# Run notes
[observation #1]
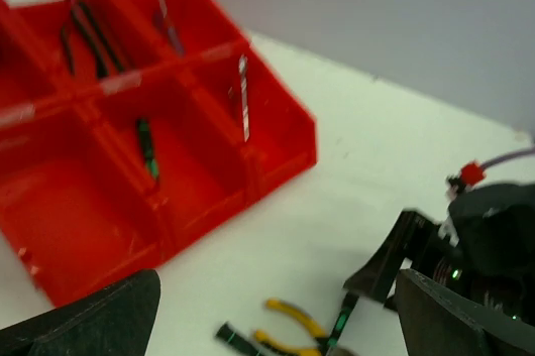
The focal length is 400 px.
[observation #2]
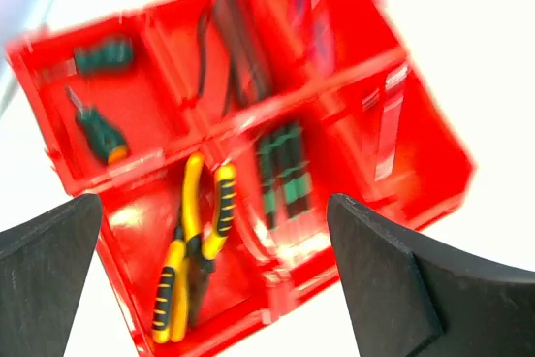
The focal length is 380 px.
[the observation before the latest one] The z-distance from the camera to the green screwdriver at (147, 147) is 0.463 m.
